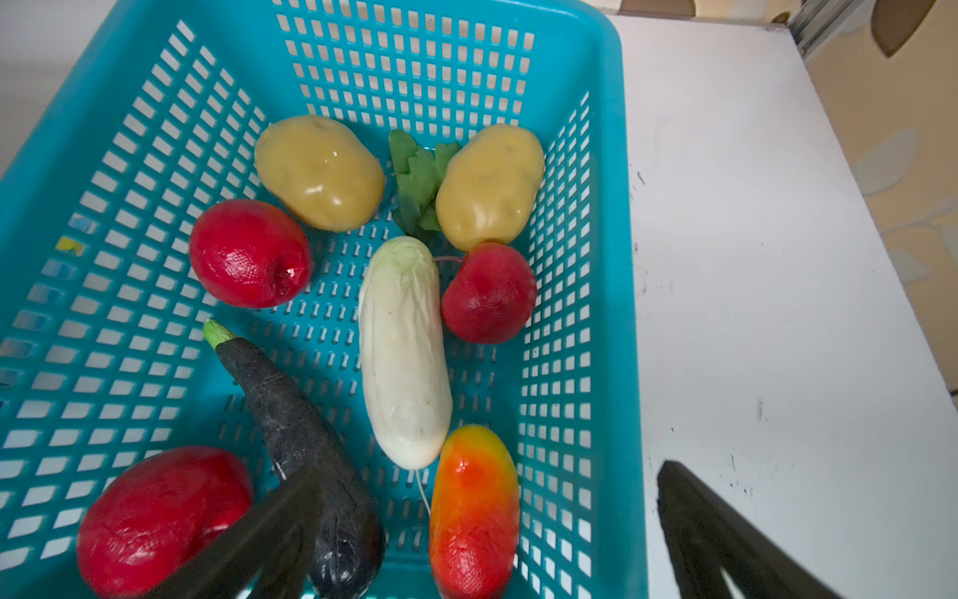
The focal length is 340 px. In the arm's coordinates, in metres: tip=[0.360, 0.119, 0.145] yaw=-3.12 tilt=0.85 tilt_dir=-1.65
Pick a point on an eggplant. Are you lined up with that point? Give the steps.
Eggplant: pixel (301, 438)
Spot straight below the gripper: (469, 459)
Offset right in the picture ≈ -0.091 m
Offset up in the picture ≈ 0.010 m
Picture right, in the arm's axes = (cos(yaw), sin(yaw)) = (cos(-3.12), sin(-3.12)) = (-1.000, -0.022)
Picture up, in the arm's axes = (-sin(yaw), cos(yaw)) = (0.022, -1.000)
Move = offset right · picture right + offset up · picture up = -0.091 · (-1.000, -0.022) + 0.010 · (0.022, -1.000) = (0.091, -0.008) m
Goal = tip + move = (0.360, 0.119) + (0.091, -0.008) = (0.451, 0.111) m
Length of the move = √(0.091² + (-0.008)²) = 0.091 m
Lined up (within 0.02 m)? 0.091 ≥ 0.02, so no
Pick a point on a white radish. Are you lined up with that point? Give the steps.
White radish: pixel (407, 392)
Spot straight below the gripper: (469, 459)
Offset right in the picture ≈ -0.034 m
Offset up in the picture ≈ 0.031 m
Picture right, in the arm's axes = (cos(yaw), sin(yaw)) = (cos(-3.12), sin(-3.12)) = (-1.000, -0.022)
Picture up, in the arm's axes = (-sin(yaw), cos(yaw)) = (0.022, -1.000)
Move = offset right · picture right + offset up · picture up = -0.034 · (-1.000, -0.022) + 0.031 · (0.022, -1.000) = (0.035, -0.030) m
Goal = tip + move = (0.360, 0.119) + (0.035, -0.030) = (0.395, 0.089) m
Length of the move = √(0.035² + (-0.030)²) = 0.046 m
Lined up (within 0.02 m)? 0.046 ≥ 0.02, so no
